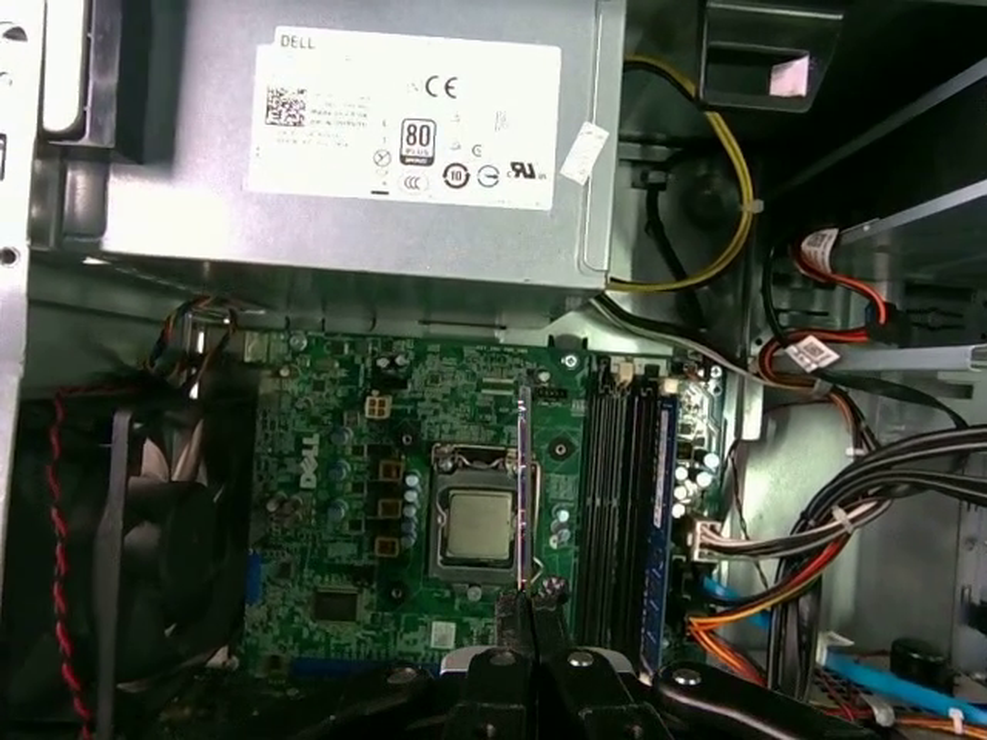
How long is the white paper label at x=378, y=116 physically (centimetres)?
7.7
How much is the width of the white paper label at x=378, y=116 (centimetres)?
4.2
